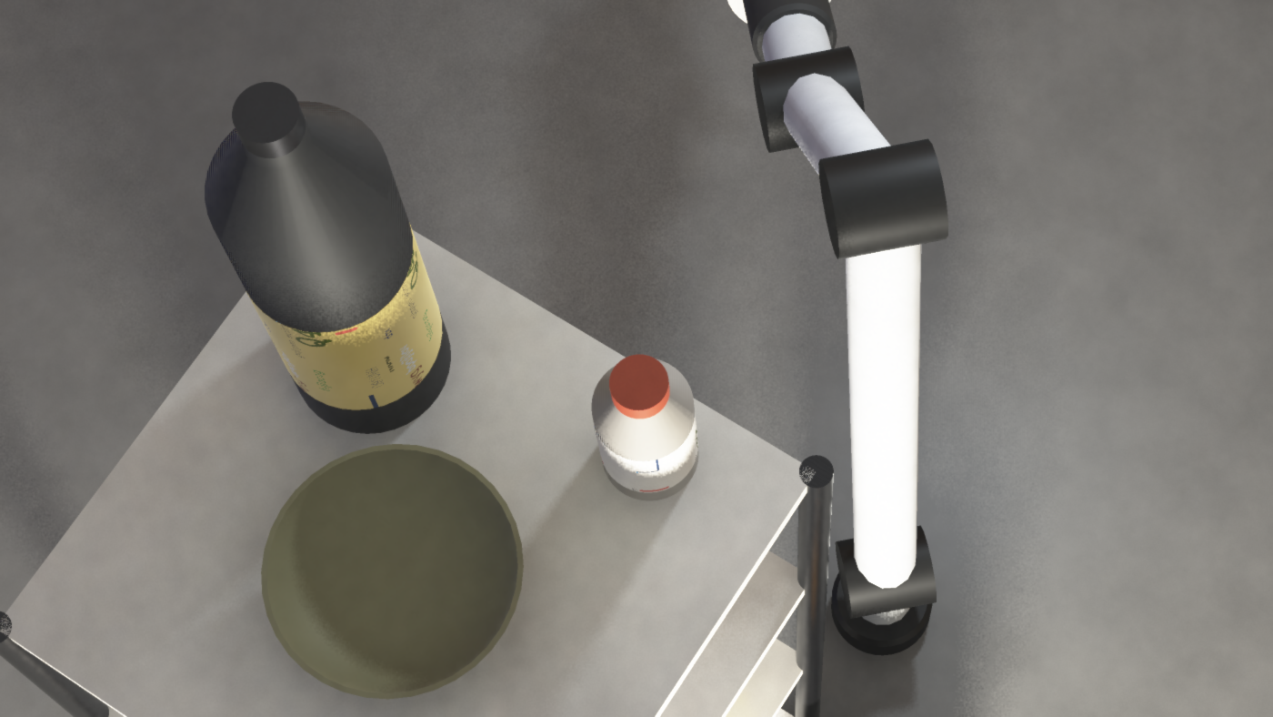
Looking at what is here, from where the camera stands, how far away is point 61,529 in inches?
81.79

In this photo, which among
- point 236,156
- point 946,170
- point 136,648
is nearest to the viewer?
point 236,156

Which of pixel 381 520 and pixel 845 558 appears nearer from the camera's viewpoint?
pixel 381 520

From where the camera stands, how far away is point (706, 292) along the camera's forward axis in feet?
6.951

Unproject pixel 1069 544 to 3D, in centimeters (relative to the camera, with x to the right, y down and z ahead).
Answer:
(34.3, 14.7, 202.7)

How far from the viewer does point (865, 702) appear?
78.41 inches

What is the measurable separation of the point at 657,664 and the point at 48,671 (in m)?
0.359

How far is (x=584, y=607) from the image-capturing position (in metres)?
1.362

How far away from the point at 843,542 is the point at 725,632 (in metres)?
0.357

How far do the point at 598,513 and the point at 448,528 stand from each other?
3.19 inches

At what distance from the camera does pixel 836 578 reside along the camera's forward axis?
78.53 inches

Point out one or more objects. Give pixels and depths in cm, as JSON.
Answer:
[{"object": "bottle", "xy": [328, 259], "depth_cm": 118.4}]

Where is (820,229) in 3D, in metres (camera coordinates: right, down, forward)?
(0.154, -0.107, 2.133)

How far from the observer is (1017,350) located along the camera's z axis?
6.844ft

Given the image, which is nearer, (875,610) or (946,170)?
(875,610)

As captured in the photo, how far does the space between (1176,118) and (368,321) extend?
108.0 centimetres

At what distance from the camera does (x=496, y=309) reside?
1.425 metres

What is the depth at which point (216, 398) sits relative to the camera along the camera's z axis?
55.72 inches
